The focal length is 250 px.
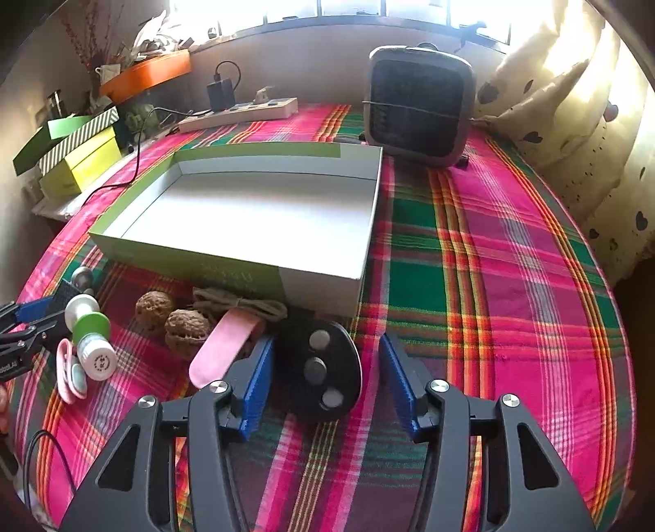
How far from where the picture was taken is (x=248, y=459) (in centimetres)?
9.1

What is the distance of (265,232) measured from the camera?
182mm

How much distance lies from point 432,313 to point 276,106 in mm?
417

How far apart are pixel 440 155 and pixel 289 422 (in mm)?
266

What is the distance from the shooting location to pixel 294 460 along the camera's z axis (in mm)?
91

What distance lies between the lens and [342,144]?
0.655ft

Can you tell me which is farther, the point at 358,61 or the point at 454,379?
the point at 358,61

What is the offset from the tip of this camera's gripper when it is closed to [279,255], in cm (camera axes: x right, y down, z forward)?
(-3.2, -5.0, 3.7)

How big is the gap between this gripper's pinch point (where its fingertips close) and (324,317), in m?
0.015

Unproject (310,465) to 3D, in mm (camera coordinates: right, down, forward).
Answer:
(-6, 86, 89)

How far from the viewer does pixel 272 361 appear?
10.3cm

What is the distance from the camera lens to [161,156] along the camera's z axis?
33.5cm

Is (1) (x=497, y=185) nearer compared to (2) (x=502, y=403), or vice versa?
(2) (x=502, y=403)

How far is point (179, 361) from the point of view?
4.79 inches

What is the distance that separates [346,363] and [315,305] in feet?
0.132

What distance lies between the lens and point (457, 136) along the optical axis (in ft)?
0.653

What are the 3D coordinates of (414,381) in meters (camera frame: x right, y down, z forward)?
(0.031, 0.038, 0.079)

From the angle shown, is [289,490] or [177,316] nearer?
[289,490]

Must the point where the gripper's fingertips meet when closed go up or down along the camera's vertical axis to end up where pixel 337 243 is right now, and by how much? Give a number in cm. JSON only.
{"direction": "up", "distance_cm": 5.8}

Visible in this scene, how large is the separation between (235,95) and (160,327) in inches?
25.16

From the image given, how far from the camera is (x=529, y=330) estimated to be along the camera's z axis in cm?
12.1

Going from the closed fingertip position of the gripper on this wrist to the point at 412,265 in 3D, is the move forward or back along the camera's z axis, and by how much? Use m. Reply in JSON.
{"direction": "forward", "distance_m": 0.030}

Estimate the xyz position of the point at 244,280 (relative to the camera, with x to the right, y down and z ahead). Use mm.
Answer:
(-43, 3, 130)

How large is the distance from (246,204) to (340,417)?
7.13 inches

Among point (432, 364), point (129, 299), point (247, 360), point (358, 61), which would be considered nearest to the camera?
point (247, 360)

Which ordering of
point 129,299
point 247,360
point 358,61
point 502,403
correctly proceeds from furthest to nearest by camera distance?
point 358,61 → point 129,299 → point 247,360 → point 502,403

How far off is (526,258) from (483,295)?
0.071 metres
